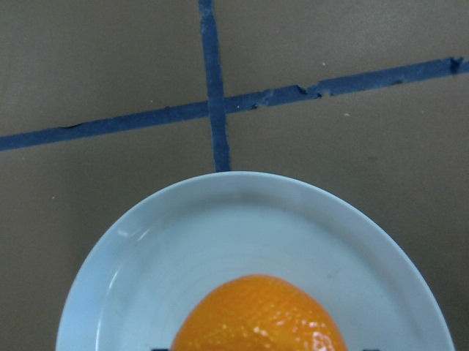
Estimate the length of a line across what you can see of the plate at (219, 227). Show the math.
Physical span ≈ 16.0 cm
Opposite edges: (85, 261), (410, 261)
Apparent span = 410 - 85 = 325 px
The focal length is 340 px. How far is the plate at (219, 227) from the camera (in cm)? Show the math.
Distance from the camera = focal length · physical span / apparent span = 340 · 16.0 / 325 = 16.7 cm
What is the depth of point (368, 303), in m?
0.163
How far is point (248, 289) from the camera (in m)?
0.145
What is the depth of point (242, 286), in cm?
14.8
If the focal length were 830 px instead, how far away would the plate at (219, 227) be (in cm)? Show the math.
Distance from the camera = focal length · physical span / apparent span = 830 · 16.0 / 325 = 40.9 cm
